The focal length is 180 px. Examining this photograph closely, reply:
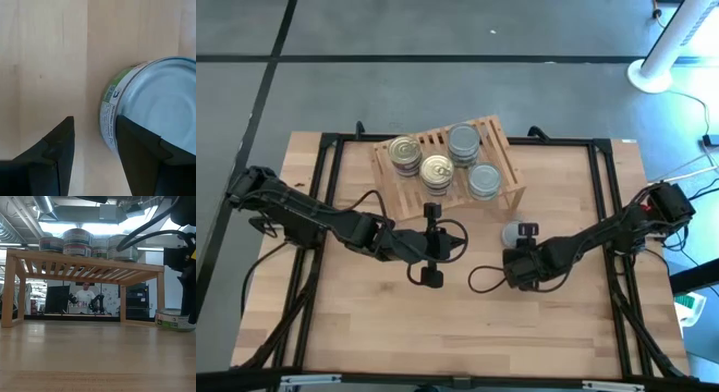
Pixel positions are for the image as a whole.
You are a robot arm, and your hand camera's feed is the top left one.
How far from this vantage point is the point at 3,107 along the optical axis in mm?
109

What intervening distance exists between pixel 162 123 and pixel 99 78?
0.056 meters

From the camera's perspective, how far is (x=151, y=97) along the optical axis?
0.416 feet

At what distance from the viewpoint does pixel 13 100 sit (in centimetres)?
11.1

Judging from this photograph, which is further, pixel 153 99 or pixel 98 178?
pixel 98 178

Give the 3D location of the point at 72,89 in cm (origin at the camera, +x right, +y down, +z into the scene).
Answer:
(-1.9, -0.6, 12.9)

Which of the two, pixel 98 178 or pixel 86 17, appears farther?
pixel 98 178

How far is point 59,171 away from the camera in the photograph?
6.2 centimetres

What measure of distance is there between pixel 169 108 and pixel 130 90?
0.034 m

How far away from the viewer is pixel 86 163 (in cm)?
14.2

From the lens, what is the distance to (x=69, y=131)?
8.2 cm

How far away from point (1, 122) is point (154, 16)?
14.6 centimetres

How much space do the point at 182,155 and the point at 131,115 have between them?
0.197ft

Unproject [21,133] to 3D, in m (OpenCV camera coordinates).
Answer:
(-0.052, 0.024, 0.116)

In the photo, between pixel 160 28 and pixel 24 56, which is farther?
pixel 160 28

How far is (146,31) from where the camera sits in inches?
5.99

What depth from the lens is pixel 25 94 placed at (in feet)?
0.375
